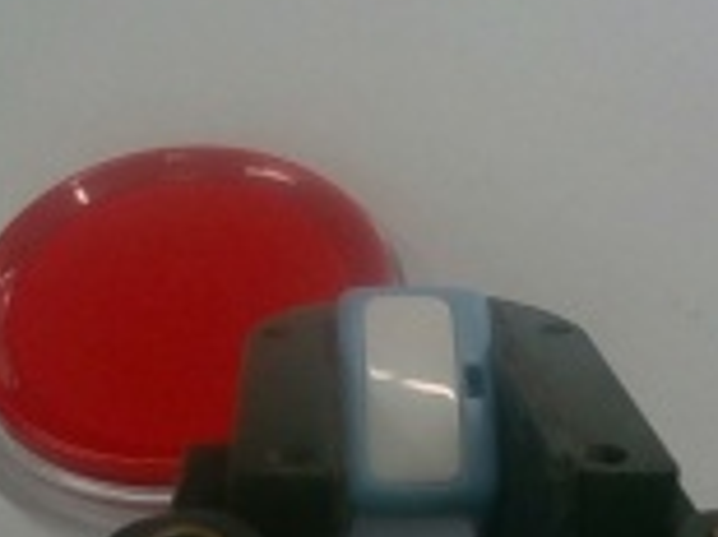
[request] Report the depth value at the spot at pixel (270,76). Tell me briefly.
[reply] 243 millimetres, roughly.
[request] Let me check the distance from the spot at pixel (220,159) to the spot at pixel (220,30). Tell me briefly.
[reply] Somewhere around 68 millimetres.
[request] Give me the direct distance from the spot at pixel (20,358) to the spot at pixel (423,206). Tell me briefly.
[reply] I'd say 88 millimetres.
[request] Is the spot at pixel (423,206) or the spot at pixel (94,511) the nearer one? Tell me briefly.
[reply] The spot at pixel (94,511) is nearer the lens.
